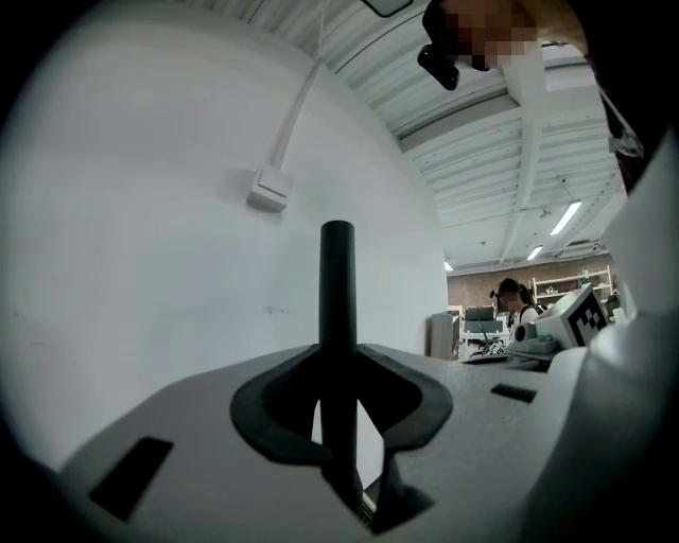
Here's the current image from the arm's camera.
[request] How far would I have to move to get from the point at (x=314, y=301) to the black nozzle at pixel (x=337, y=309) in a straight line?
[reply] 320 mm.
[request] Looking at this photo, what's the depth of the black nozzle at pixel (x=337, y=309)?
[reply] 92 mm.
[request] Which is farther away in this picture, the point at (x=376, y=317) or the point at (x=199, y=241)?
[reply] The point at (x=376, y=317).
